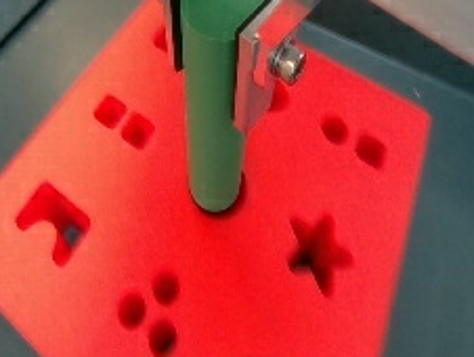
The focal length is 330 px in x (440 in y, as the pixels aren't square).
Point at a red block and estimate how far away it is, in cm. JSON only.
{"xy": [93, 242], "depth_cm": 18.9}
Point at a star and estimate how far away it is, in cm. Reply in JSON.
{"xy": [317, 250], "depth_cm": 21.1}
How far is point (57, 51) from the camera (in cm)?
31.8
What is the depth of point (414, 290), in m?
0.226
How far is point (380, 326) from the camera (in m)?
0.169
